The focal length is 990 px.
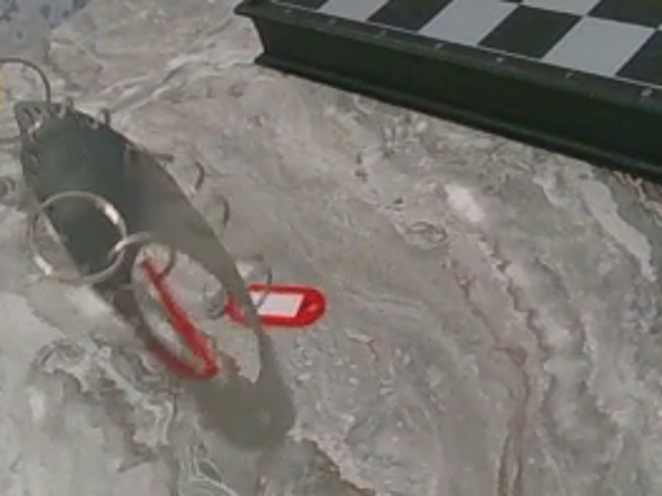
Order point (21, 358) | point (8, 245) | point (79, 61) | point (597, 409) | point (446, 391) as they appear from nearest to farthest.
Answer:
point (597, 409) < point (446, 391) < point (21, 358) < point (8, 245) < point (79, 61)

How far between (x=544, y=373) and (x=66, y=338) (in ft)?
0.776

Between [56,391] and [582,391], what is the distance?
9.47 inches

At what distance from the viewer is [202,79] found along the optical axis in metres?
0.641

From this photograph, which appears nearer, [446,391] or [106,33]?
[446,391]

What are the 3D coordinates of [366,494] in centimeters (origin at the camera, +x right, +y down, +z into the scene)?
(1.3, 9.1, 38.2)

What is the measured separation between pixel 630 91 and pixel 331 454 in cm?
20.5

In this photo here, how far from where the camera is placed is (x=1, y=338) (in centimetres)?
50.9

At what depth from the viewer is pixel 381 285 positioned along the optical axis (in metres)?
0.457

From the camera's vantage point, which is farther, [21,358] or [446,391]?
[21,358]

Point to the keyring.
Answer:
[283,308]

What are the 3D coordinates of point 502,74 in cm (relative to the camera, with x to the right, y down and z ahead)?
(8.4, -8.5, 48.0)

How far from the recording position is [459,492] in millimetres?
371

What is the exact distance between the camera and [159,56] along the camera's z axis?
0.681m

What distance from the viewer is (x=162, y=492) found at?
1.347ft

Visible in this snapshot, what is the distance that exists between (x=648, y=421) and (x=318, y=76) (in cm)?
30.6

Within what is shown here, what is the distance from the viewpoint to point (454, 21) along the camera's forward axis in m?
0.523

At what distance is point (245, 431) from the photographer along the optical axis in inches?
16.54
